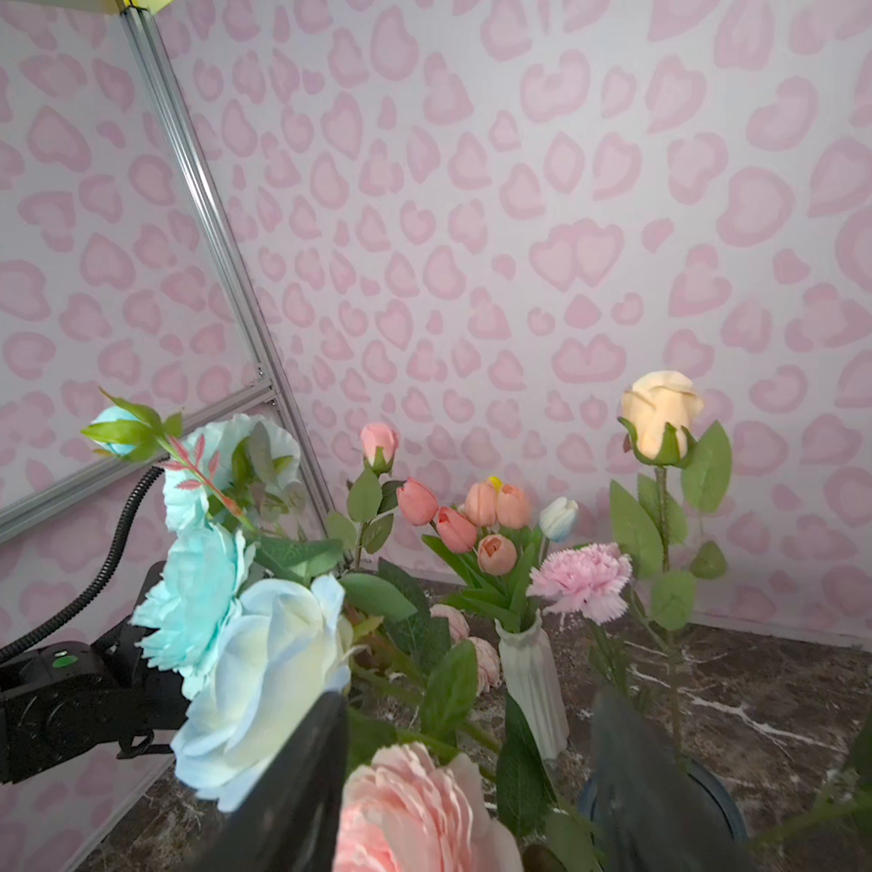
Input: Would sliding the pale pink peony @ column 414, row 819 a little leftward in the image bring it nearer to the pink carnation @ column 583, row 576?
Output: no
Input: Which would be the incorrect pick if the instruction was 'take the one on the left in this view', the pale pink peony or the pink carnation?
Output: the pink carnation
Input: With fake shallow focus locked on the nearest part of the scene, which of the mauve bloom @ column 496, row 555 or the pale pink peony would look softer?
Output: the mauve bloom
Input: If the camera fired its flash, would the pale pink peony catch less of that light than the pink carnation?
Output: no
